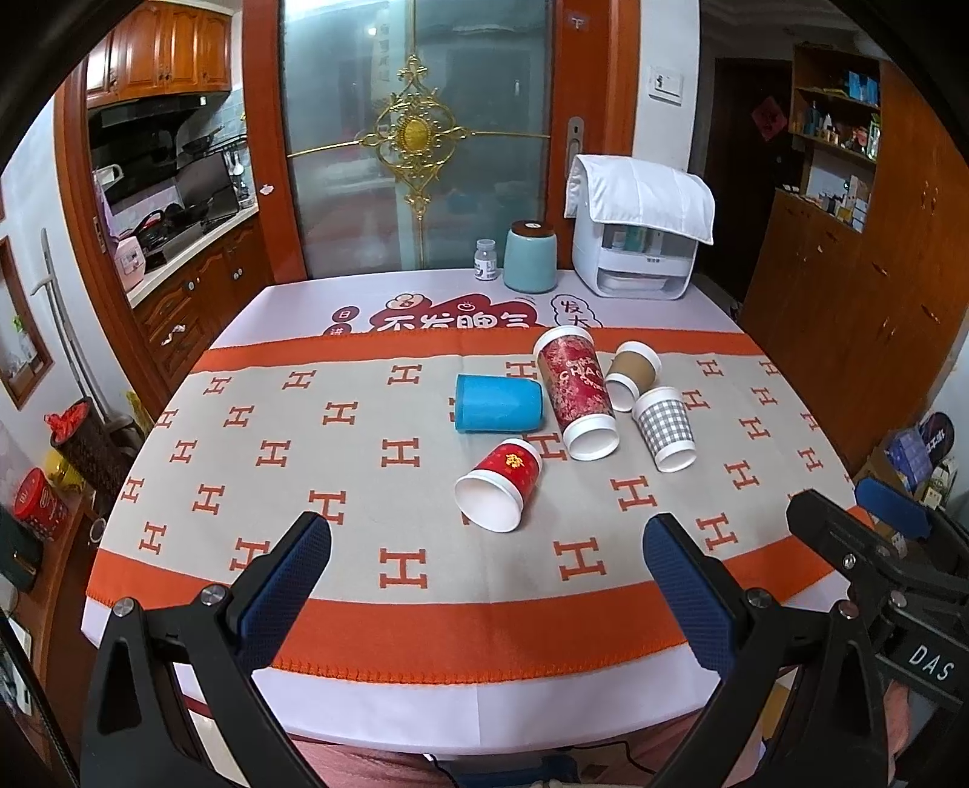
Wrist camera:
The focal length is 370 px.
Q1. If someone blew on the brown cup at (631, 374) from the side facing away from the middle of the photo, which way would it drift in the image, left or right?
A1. left

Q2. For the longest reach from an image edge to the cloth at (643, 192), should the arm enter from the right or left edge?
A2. left

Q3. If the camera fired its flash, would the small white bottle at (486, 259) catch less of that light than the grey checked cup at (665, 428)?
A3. yes

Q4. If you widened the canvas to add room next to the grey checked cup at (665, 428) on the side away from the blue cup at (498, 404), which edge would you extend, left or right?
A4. right

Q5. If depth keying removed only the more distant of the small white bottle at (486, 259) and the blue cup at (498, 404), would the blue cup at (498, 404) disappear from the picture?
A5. no

